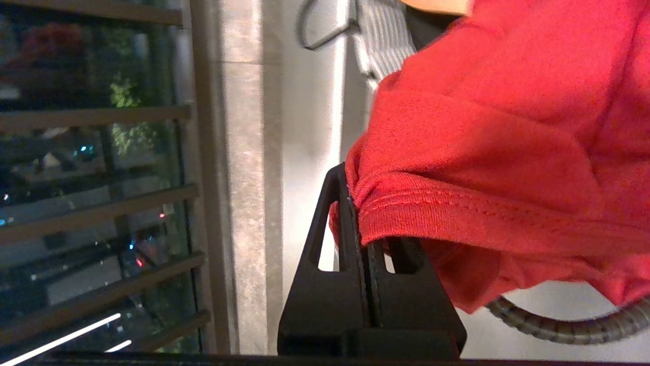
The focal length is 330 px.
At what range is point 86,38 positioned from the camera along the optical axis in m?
0.39

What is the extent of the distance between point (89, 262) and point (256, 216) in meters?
0.25

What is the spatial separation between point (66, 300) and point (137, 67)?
33.1 centimetres

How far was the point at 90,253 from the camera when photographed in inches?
17.82

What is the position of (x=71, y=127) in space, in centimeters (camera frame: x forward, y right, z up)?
(40.3, -30.9, 7.1)

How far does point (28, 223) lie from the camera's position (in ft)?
1.30

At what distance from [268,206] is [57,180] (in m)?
0.29

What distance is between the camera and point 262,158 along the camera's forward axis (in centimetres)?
53.9

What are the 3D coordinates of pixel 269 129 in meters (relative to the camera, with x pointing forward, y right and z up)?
(0.526, -0.084, 0.089)

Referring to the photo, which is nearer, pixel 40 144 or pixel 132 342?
pixel 40 144

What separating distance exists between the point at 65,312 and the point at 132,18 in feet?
1.32

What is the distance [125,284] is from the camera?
500mm

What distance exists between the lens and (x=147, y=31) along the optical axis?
429mm

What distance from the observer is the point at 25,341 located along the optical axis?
0.43 metres

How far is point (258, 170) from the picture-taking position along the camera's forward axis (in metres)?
0.56
